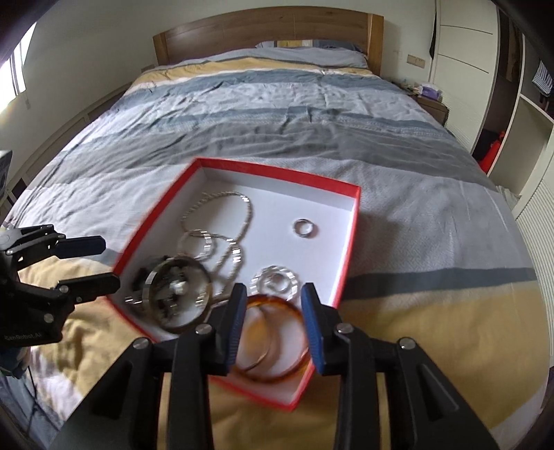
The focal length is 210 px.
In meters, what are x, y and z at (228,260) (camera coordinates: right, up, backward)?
(-0.045, -0.027, -0.206)

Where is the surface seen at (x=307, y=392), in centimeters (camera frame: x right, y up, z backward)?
(2.5, -12.0, -12.6)

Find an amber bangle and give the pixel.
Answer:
(277, 300)

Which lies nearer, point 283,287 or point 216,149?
point 283,287

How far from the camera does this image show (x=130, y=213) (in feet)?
0.863

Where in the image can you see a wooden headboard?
(266, 27)

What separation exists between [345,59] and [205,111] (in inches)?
41.81

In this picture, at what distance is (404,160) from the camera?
0.975ft

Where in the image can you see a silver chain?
(221, 204)

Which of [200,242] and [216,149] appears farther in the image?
[216,149]

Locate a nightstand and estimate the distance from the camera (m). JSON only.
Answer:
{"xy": [429, 103], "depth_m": 0.978}

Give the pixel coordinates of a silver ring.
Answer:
(304, 228)

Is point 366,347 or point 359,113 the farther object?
point 359,113

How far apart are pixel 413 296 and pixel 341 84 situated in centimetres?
82.9

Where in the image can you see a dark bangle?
(183, 328)

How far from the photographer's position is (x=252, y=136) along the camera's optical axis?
36.1cm

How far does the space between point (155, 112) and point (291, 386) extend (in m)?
0.821

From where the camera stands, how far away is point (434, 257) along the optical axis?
0.177 metres

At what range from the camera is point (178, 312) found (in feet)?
0.579

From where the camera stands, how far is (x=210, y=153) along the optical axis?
1.106 ft

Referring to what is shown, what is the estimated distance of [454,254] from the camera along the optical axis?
0.574 ft

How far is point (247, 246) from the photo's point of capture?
215 millimetres

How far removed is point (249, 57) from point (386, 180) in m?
1.271
